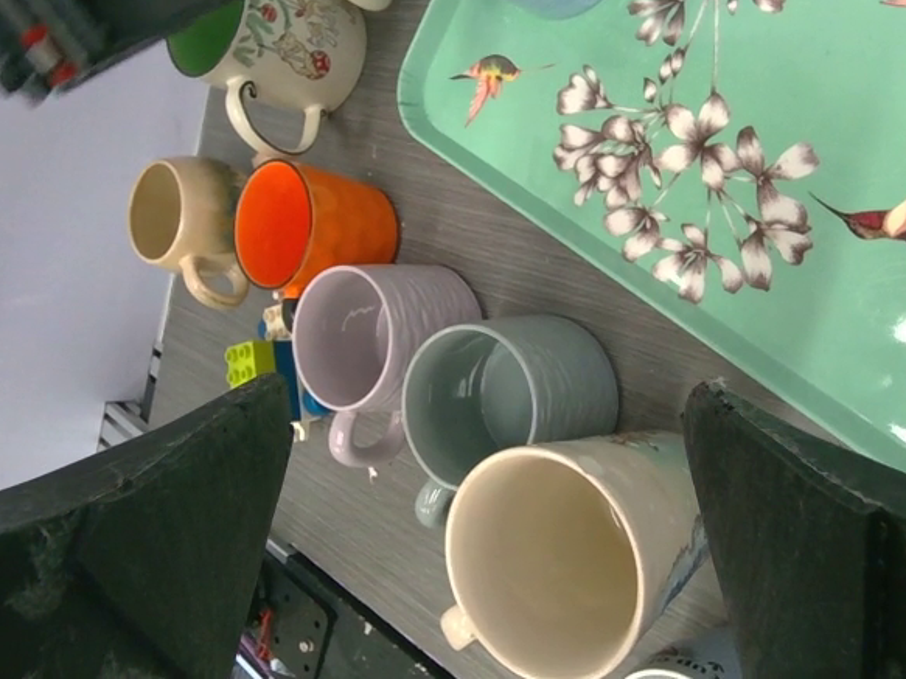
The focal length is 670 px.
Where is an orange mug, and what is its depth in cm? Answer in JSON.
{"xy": [316, 219], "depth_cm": 43.1}
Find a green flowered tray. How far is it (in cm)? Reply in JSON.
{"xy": [866, 193], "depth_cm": 31.9}
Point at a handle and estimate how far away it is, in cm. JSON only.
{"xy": [243, 89], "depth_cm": 47.2}
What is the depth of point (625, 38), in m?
0.393
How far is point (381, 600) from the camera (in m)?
0.504
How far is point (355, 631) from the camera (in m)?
0.517
